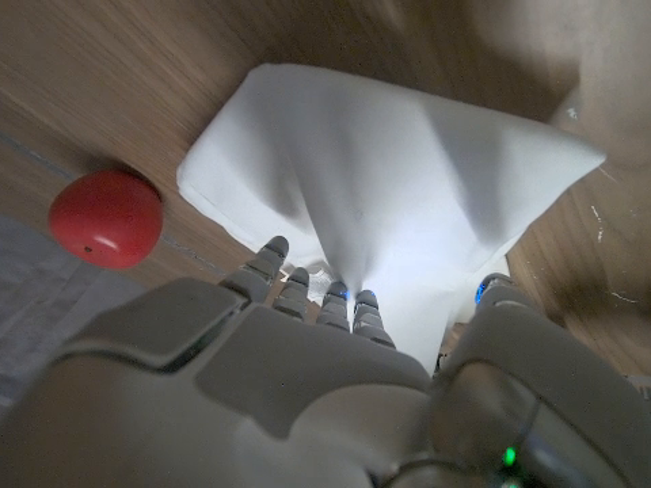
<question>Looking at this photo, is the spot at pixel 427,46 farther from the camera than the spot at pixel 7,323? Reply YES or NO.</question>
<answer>NO</answer>
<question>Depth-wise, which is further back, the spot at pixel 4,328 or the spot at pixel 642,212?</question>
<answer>The spot at pixel 4,328 is the more distant one.</answer>
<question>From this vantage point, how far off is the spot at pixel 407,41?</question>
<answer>About 13.2 cm from the camera.</answer>
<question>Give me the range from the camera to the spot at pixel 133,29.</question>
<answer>Around 17.3 cm.</answer>
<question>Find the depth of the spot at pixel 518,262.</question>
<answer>22.2 cm, roughly.</answer>
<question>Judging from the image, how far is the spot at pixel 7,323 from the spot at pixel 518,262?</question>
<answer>Around 63.8 cm, point to point.</answer>
